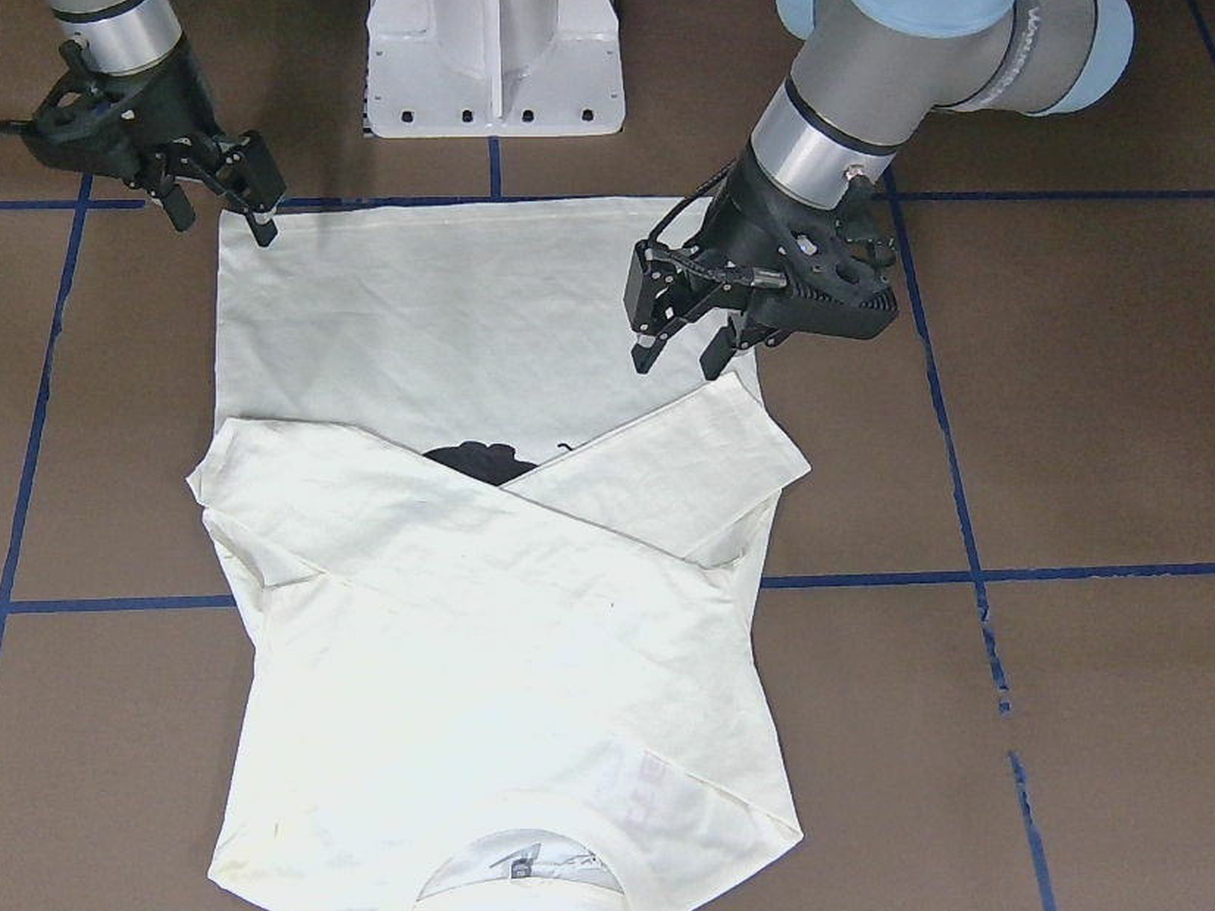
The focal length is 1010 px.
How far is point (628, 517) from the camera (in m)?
0.865
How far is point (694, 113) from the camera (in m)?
1.062
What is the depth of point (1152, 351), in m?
0.963
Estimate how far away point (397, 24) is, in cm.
104.9
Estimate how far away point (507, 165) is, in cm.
101.9
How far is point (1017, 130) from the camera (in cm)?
106.7
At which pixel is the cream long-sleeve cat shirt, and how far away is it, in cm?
(491, 623), 81.6 cm
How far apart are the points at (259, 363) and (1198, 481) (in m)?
0.847
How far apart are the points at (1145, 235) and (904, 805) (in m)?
0.633
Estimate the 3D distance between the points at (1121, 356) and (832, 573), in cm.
37.4
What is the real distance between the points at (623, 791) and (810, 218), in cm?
45.0
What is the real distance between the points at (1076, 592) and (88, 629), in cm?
81.2
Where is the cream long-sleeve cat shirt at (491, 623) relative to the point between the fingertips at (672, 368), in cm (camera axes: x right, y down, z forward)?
-13.7, 19.8, 8.8
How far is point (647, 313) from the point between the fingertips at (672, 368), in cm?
8.0
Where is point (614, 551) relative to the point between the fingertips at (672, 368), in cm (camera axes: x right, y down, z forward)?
-3.6, 14.2, 11.4
